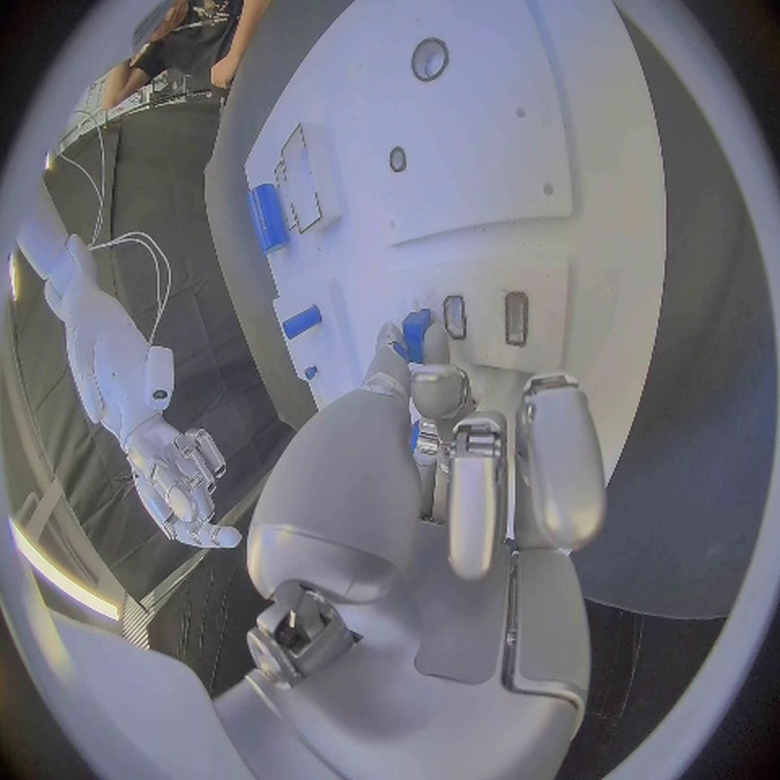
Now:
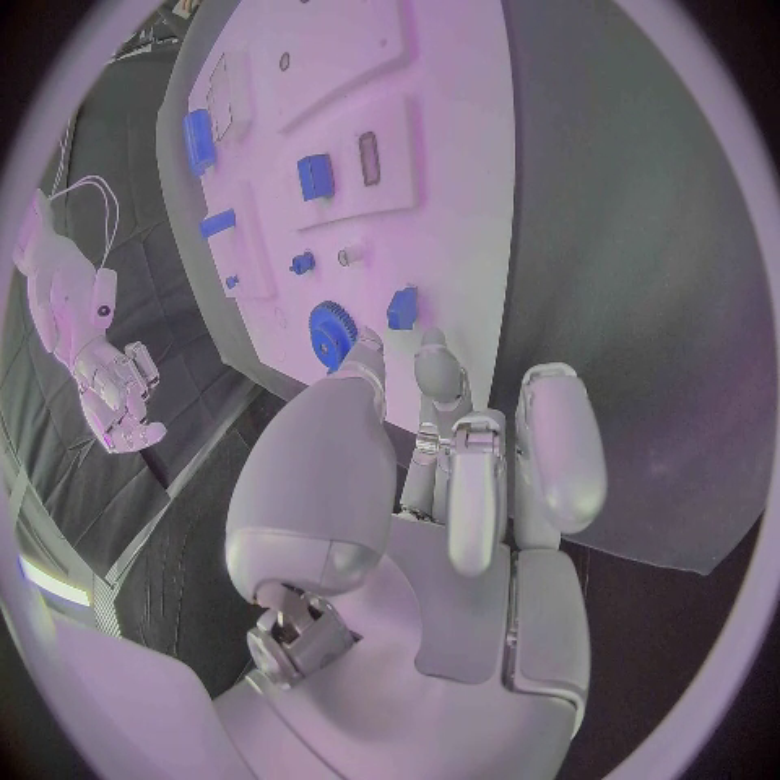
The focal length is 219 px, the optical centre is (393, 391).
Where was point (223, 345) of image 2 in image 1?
[281, 404]
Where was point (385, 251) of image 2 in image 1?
[513, 400]
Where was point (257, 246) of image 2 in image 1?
[347, 349]
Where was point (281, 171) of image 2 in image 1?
[388, 286]
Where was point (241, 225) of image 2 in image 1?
[327, 323]
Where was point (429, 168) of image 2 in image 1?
[575, 341]
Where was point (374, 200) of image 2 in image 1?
[513, 358]
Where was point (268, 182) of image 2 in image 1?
[367, 291]
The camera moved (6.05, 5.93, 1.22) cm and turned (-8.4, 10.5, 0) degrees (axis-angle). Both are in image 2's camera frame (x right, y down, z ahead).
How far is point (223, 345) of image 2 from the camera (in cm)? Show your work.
Match in image 1: (281, 404)
Lens distortion: too large to triangulate
Depth ≈ 51.0 cm
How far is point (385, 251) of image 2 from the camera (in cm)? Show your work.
Match in image 1: (513, 400)
Lens distortion: too large to triangulate
Depth ≈ 13.6 cm
